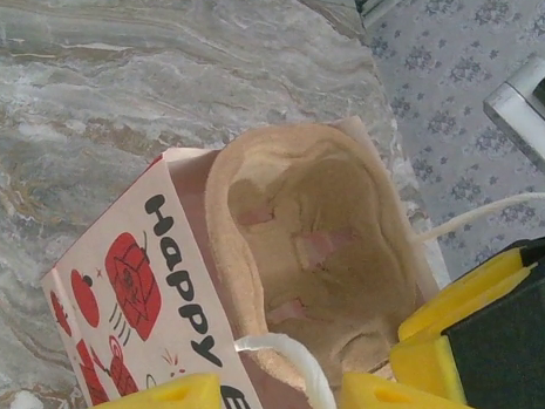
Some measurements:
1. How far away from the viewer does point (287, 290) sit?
21.8 cm
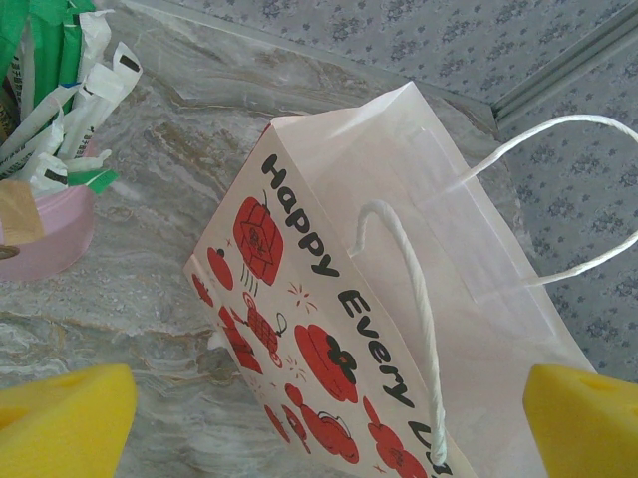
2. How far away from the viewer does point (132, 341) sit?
35.4 cm
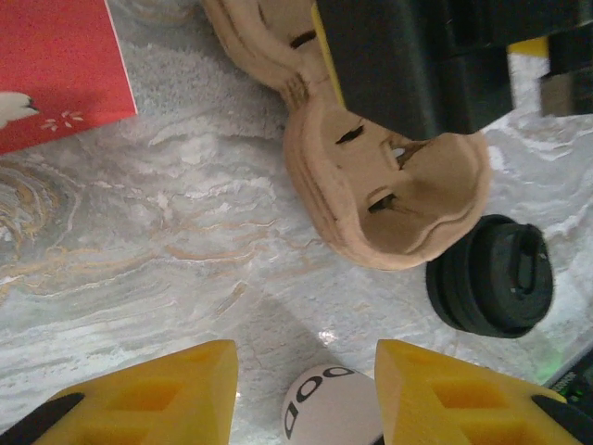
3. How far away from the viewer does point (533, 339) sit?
31.5 cm
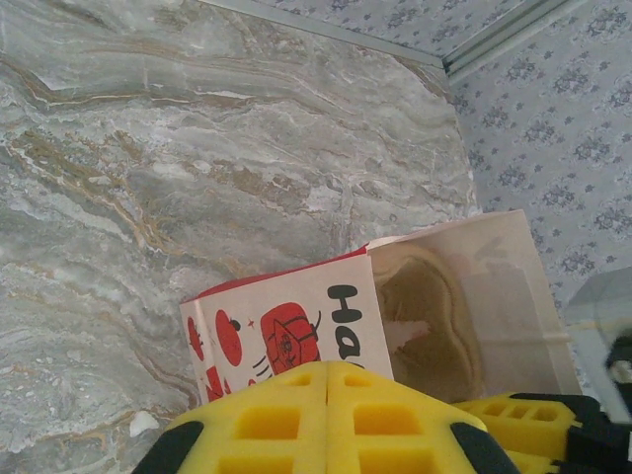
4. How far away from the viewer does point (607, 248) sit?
60.2 cm
